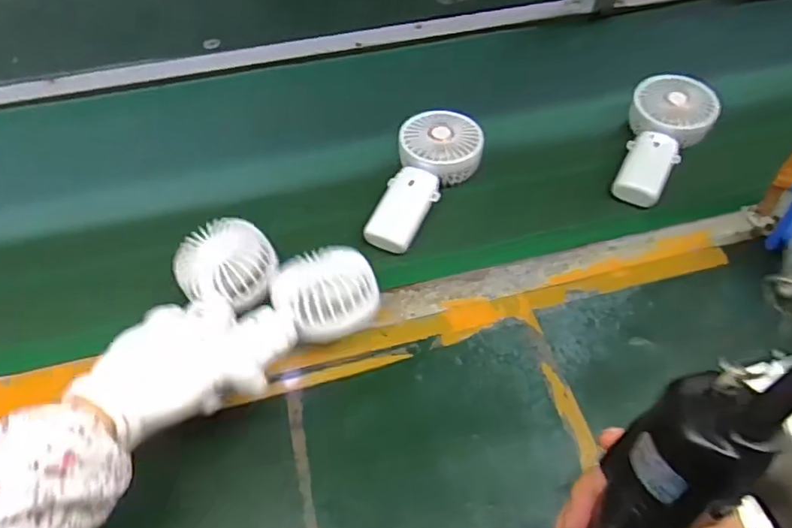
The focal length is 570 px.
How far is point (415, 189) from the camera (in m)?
0.578
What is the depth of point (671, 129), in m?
0.604
